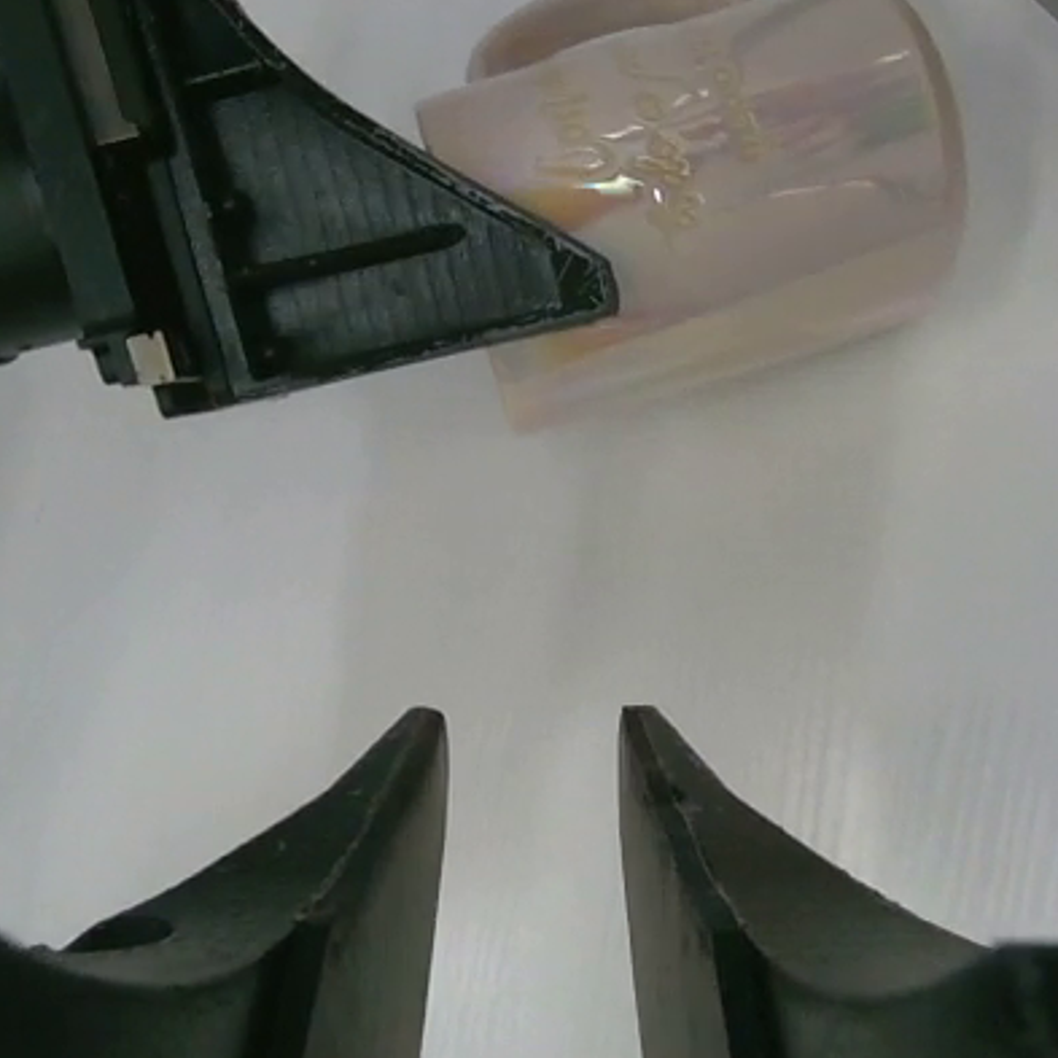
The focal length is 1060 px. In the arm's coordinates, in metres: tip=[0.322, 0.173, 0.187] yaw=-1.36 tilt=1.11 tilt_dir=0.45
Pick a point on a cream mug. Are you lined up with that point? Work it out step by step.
Cream mug: pixel (757, 157)
Going straight down, the gripper lands at: (794, 752)
Gap right in the image ≈ 0.017 m, ignoring height (the point only appears left of the landing spot because of the viewpoint)
Gap up in the image ≈ 0.128 m
Image right, in the arm's axes = (cos(yaw), sin(yaw)) = (cos(-1.36), sin(-1.36)) = (0.209, -0.978)
Image up, in the arm's axes = (-sin(yaw), cos(yaw)) = (0.978, 0.209)
Move = gap right × image right + gap up × image up = 0.017 × (0.209, -0.978) + 0.128 × (0.978, 0.209) = (0.129, 0.010) m
Target = tip + move = (0.322, 0.173) + (0.129, 0.010) = (0.451, 0.183) m
Distance to move = √(0.129² + 0.010²) = 0.129 m
Lined up (within 0.02 m)? 0.129 ≥ 0.02, so no
